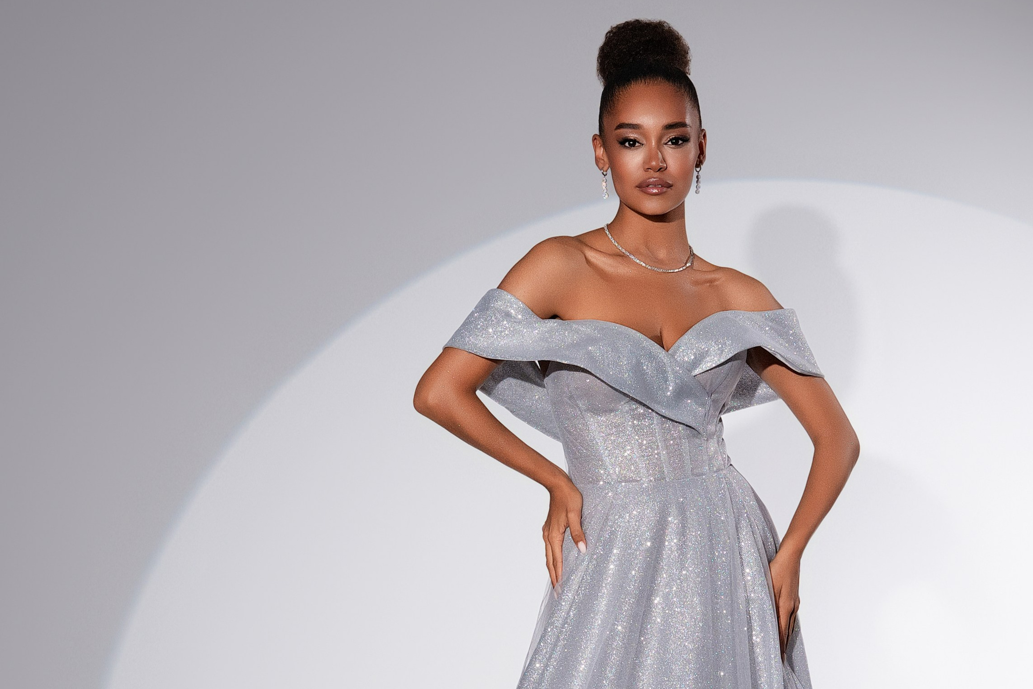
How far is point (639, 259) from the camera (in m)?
3.930
